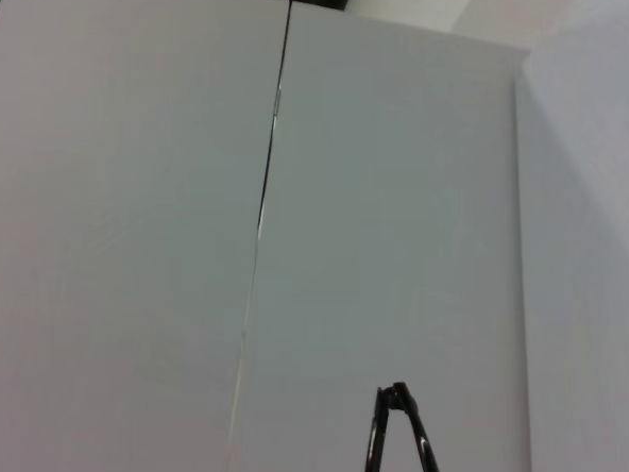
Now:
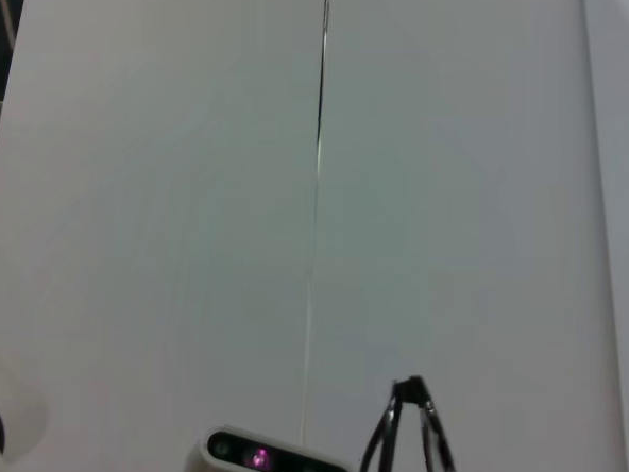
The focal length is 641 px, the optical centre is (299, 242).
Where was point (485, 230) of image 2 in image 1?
[413, 319]
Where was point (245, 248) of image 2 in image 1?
[178, 321]
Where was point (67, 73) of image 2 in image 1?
[15, 134]
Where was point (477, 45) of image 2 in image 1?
[415, 144]
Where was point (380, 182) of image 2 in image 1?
[317, 265]
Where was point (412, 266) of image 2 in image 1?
[342, 350]
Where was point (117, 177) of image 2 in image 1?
[54, 240]
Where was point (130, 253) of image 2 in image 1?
[58, 319]
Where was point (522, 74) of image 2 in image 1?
[455, 175]
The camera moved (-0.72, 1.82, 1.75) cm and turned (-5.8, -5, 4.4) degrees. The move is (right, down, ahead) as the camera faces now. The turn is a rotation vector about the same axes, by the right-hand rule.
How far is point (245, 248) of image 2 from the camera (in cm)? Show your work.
Same point in image 1: (178, 321)
Lens distortion: small
With the camera's turn undone = (178, 321) rotated by (5.8, 5, -4.4) degrees = (240, 262)
Disparity in y = 262 - 248 = 14 px
Pixels from centre = 262 - 242 = 20 px
Depth = (focal length * move down - pixels from centre * move ahead) / disparity = (641 * 1.82 - 20 * 1.75) / 14 = (1166.62 - 35) / 14 = 1131.62 / 14 = 80.8 cm
